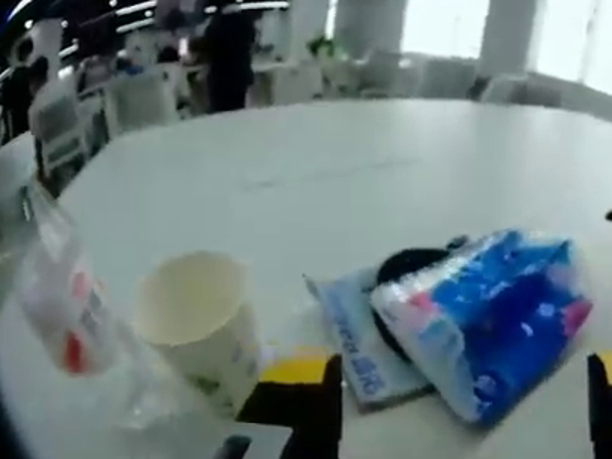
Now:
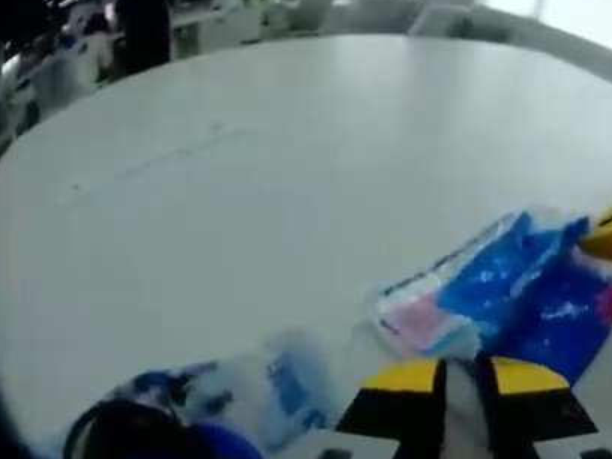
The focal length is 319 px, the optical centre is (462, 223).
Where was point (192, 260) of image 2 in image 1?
[425, 215]
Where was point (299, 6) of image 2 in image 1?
[366, 66]
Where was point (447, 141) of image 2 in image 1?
[539, 179]
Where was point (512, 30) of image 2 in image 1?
[563, 96]
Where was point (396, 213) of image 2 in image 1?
[525, 208]
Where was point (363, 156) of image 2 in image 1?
[497, 182]
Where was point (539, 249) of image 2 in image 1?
moved
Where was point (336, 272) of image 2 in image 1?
[507, 225]
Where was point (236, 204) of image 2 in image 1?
[437, 196]
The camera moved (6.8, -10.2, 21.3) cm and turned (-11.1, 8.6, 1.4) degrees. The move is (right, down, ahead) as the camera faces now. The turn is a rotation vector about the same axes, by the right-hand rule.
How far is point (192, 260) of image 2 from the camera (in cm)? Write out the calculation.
Same point in image 1: (425, 215)
Lens distortion: too large to triangulate
Depth ≈ 14.6 cm
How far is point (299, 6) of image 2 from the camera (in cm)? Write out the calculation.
Same point in image 1: (366, 66)
Lens distortion: too large to triangulate
Depth ≈ 200.3 cm
